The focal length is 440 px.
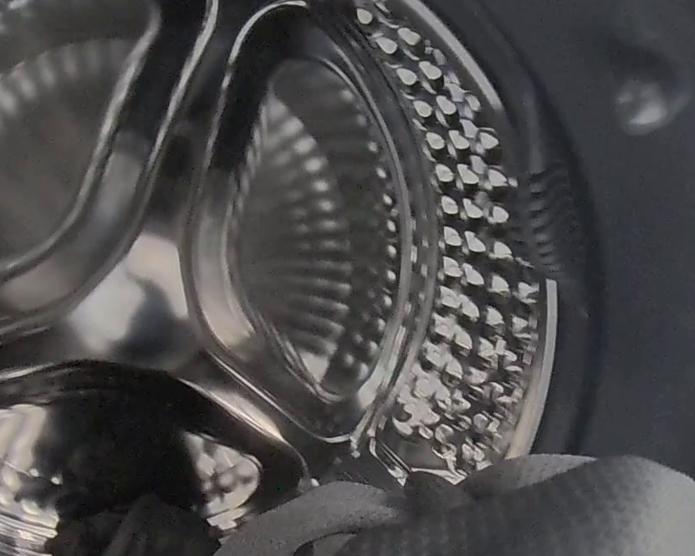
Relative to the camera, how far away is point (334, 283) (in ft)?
1.281

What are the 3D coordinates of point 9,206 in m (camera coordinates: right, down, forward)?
(-0.212, -0.054, 0.237)

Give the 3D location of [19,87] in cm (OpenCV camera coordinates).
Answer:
(-20.7, -13.2, 23.5)

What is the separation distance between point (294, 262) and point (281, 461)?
0.194 metres

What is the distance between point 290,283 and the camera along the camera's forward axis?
1.174ft

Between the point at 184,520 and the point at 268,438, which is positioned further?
the point at 268,438

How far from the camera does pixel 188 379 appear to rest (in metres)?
0.318

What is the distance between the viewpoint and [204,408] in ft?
1.095

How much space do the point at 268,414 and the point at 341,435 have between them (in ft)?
0.290

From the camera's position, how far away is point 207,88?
28.8 cm

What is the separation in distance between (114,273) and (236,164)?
0.369 ft

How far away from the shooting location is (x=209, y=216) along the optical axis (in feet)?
0.972

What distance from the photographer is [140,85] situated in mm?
266

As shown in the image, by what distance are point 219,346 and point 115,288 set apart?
90mm

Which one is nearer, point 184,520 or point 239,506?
point 184,520

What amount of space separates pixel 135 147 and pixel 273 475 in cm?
31.2

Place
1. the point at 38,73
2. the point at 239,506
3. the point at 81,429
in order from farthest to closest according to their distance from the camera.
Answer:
the point at 239,506, the point at 81,429, the point at 38,73

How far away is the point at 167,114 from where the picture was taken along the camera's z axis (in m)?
0.275

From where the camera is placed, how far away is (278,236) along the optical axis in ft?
1.126

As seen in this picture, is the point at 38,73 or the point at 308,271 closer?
the point at 38,73

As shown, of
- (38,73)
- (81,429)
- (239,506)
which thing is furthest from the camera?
(239,506)

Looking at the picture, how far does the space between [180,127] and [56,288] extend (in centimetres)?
13.3

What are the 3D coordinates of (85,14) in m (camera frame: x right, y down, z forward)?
(-0.166, -0.179, 0.242)
